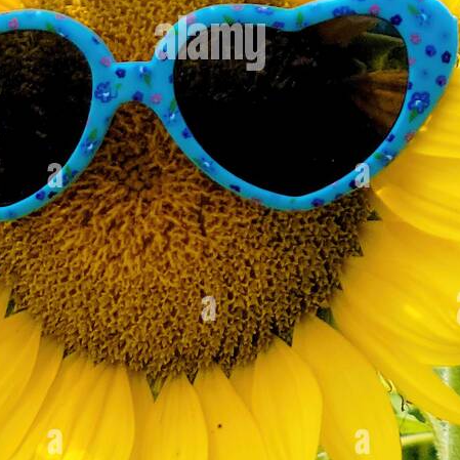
[INFO] camera range to the heart-shaped sunglasses at (195, 84): 17 inches
[INFO] the sunflower at (126, 318) / the blue sunglasses frame at (156, 83) distance: 2 inches
[INFO] the dark sunglasses lens at (291, 98) distance to camera: 18 inches
[INFO] distance between the heart-shaped sunglasses at (195, 84) and the spot at pixel (303, 74): 1 inch
